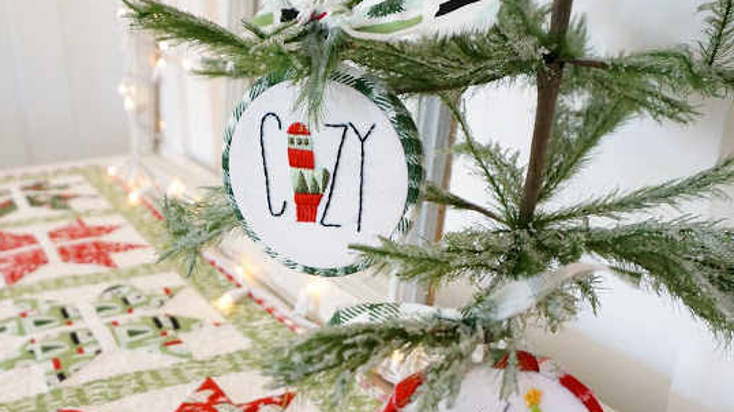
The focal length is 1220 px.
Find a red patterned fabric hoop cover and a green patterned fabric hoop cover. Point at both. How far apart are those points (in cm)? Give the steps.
Red patterned fabric hoop cover: at (404, 401), depth ≈ 55.9 cm
Green patterned fabric hoop cover: at (399, 127), depth ≈ 58.6 cm
Offset in the image plane ≈ 13.2 cm
Depth offset = 58.6 - 55.9 = 2.7 cm
Total distance = √(offset in the image plane² + depth offset²) = √(13.2² + 2.7²) = 13.5 cm
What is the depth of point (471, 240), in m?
0.580
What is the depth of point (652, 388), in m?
0.744
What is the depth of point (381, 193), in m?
0.598
